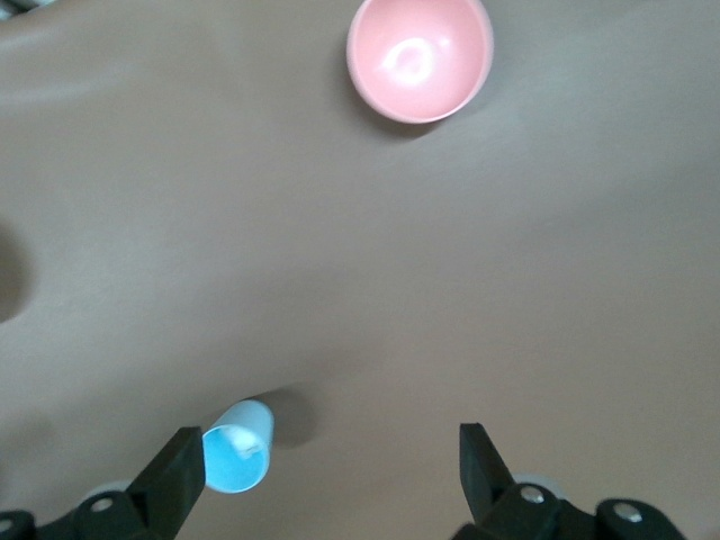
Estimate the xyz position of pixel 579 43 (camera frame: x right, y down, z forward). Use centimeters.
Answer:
(23.1, -24.3, 45.9)

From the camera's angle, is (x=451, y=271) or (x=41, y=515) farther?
(x=41, y=515)

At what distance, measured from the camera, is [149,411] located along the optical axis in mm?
526

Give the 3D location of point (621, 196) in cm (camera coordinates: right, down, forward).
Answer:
(29.1, -8.5, 48.5)

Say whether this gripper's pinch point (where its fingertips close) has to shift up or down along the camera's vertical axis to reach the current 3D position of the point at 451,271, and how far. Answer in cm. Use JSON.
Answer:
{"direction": "up", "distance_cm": 6.0}

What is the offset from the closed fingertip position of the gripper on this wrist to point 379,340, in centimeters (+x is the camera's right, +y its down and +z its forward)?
(3.1, 2.1, 34.9)

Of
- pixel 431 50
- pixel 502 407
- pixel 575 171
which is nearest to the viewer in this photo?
pixel 431 50

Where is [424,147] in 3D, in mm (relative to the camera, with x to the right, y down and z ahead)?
(68, -136, 476)

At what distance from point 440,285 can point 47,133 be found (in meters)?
0.47

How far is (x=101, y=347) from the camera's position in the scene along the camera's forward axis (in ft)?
1.68

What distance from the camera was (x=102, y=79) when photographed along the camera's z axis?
1.517 feet

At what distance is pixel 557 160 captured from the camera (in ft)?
1.57

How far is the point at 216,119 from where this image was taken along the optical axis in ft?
1.54

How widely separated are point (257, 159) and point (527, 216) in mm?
307

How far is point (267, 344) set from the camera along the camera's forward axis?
51.3cm

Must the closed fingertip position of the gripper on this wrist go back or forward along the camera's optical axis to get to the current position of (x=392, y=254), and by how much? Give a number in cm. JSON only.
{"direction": "forward", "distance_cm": 33.2}

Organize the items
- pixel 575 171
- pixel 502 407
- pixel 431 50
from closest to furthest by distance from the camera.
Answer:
pixel 431 50, pixel 575 171, pixel 502 407

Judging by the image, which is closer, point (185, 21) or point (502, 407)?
point (185, 21)

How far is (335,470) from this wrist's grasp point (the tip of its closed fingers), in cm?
42.2

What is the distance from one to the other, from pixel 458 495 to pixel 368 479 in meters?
0.12

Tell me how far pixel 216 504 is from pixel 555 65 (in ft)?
2.14

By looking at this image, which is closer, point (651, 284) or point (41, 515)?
point (651, 284)

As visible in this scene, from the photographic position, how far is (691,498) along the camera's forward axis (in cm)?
54.8

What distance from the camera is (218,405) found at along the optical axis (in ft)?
1.72

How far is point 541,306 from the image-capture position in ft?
1.66

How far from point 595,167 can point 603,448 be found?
1.124ft

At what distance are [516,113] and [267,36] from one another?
279 mm
